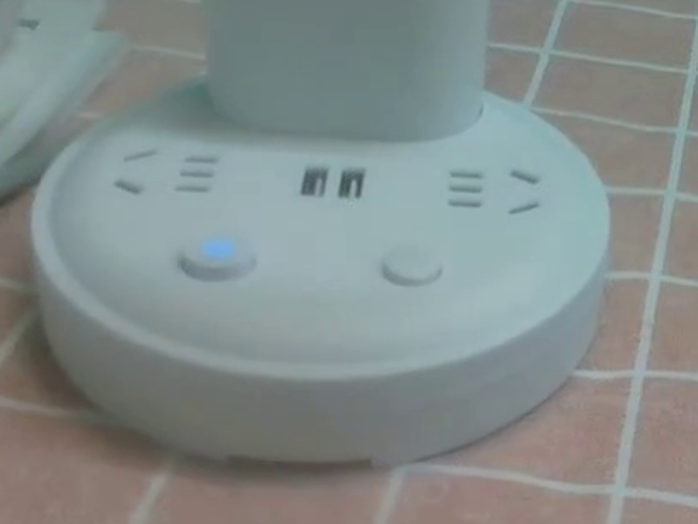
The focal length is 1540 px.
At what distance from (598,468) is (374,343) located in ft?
0.190

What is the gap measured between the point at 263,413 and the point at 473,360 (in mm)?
45

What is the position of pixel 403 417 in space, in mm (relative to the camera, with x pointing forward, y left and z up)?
(341, -12, -34)

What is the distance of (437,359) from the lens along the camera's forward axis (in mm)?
337

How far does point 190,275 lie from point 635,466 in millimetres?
107

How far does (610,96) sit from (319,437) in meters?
0.180

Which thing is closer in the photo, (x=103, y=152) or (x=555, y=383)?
(x=555, y=383)

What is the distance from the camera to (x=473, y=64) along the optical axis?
0.391 meters

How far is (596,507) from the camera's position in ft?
1.102

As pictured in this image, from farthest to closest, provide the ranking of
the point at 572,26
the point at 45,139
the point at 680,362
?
1. the point at 572,26
2. the point at 45,139
3. the point at 680,362

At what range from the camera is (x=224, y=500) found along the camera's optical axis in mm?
342

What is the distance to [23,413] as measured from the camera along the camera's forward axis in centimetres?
36.5

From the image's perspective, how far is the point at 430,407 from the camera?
0.342 metres

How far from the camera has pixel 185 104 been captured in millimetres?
408

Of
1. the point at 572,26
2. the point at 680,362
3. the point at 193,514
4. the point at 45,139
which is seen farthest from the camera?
the point at 572,26

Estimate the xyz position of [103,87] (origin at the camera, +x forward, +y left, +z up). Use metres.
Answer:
(0.472, 0.069, 0.051)

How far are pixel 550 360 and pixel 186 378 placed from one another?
3.16 inches

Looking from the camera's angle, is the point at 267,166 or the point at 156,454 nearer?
the point at 156,454

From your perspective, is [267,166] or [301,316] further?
[267,166]

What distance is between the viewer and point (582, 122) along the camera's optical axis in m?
0.461

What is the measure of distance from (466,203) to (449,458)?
62 millimetres

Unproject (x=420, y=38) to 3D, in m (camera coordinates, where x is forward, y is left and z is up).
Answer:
(0.377, -0.017, 0.054)

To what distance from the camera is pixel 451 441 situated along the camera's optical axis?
35.0cm
